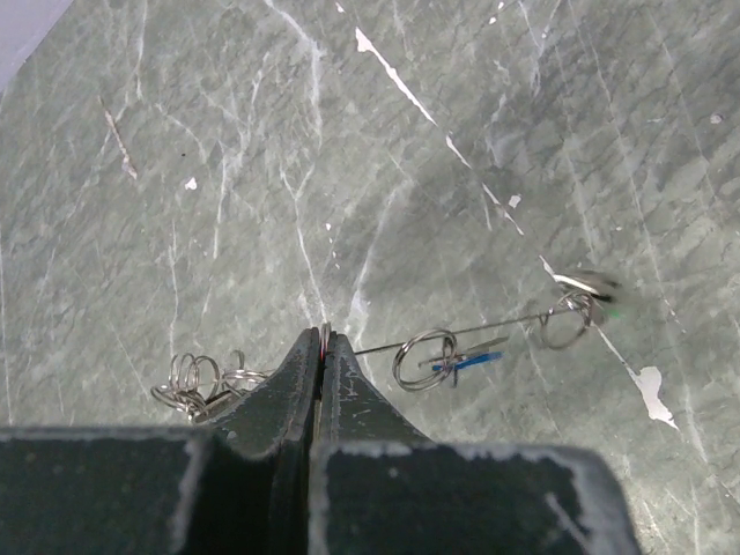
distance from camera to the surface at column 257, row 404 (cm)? 8.9
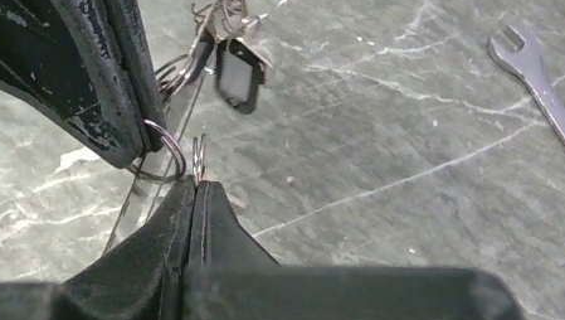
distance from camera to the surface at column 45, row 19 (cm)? 10.8
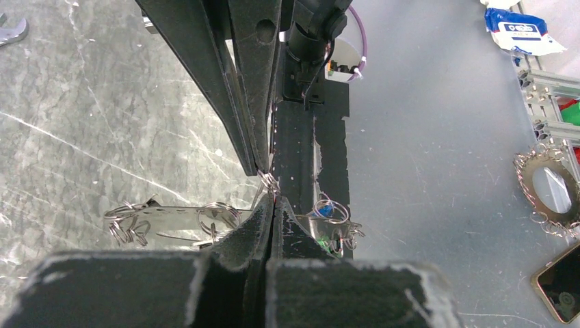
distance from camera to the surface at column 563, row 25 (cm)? 69.6
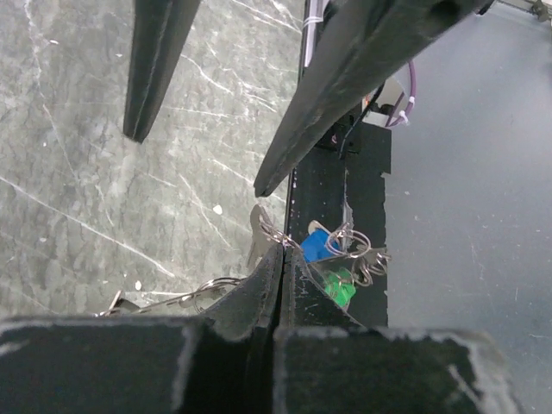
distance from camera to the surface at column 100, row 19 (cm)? 45.3
